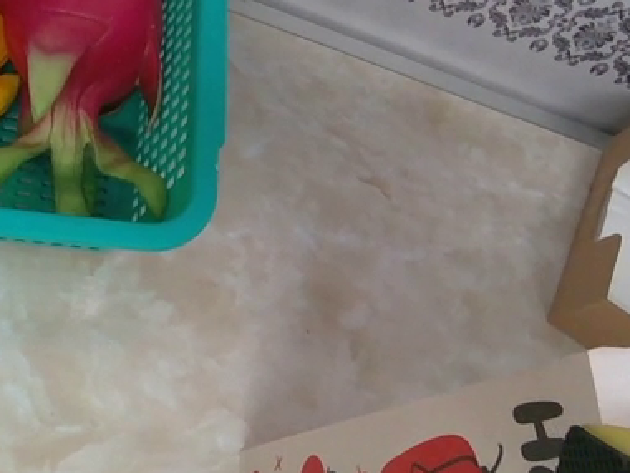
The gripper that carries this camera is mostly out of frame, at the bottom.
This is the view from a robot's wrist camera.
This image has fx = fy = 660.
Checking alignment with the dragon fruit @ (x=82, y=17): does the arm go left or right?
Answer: left
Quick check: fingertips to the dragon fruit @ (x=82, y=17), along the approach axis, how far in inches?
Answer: 11.7in
